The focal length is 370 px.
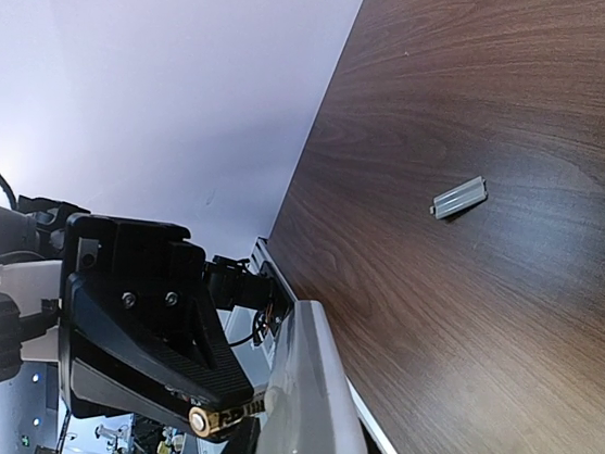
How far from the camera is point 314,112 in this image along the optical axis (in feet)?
2.60

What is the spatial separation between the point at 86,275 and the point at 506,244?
280mm

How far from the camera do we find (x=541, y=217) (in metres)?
0.24

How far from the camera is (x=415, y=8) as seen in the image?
0.49m

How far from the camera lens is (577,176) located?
0.698ft

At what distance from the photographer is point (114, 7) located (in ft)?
1.99

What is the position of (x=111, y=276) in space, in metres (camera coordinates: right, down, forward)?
(-0.081, 0.021, 0.140)

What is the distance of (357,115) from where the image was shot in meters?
0.57

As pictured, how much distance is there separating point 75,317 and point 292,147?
713 mm

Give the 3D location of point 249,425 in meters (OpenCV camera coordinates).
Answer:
(-0.013, 0.049, 0.082)

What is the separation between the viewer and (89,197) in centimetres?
70.5

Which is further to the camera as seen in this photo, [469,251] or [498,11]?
[498,11]

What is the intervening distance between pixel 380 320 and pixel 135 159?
0.60 m

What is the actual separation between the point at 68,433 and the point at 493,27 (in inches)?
183.26

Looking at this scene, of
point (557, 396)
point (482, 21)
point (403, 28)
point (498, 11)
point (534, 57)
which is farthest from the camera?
point (403, 28)

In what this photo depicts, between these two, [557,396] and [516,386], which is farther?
[516,386]

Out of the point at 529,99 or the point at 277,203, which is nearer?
the point at 529,99

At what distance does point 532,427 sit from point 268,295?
19.83 inches

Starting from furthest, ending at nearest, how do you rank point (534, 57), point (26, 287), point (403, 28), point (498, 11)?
point (403, 28) > point (498, 11) > point (534, 57) > point (26, 287)

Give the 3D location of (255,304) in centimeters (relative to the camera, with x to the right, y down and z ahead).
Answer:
(-8.2, 13.6, 63.6)

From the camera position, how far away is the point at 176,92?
70.1cm

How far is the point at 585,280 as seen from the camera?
18.9cm

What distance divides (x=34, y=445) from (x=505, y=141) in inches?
232.12
